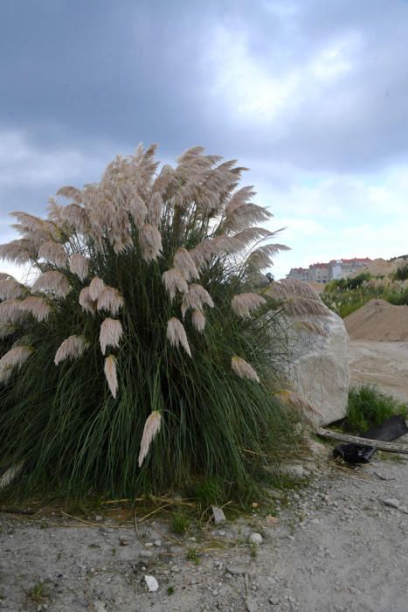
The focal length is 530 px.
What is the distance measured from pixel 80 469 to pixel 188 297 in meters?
1.27

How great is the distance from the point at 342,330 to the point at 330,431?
1.01 meters

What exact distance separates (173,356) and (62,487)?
1.05 metres

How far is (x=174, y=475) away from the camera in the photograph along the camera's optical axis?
128 inches

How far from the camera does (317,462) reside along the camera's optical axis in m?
3.93

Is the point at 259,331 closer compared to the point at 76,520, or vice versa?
the point at 76,520

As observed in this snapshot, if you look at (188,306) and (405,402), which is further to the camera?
(405,402)

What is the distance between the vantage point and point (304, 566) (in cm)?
259

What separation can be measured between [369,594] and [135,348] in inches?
74.7

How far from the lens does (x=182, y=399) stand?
329 centimetres

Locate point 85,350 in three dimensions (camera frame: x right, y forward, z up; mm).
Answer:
(-767, 3404, -285)

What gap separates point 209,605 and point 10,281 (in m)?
2.37

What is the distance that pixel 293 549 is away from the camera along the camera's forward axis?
2746 millimetres

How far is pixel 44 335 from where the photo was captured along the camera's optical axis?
375cm

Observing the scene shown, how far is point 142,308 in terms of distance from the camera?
347 cm

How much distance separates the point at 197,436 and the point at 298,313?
3.80ft

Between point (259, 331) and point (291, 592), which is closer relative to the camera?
point (291, 592)

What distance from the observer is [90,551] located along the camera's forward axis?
2.70 meters

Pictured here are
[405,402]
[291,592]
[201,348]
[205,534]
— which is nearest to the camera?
[291,592]

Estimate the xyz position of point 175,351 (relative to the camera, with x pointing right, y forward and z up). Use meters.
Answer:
(-0.19, 3.39, -0.29)

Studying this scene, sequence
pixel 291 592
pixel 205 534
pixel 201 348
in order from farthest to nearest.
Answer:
pixel 201 348 → pixel 205 534 → pixel 291 592

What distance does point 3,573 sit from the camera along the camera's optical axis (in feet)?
8.19

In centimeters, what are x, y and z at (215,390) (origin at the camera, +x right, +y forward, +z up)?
(7, 331, -53)
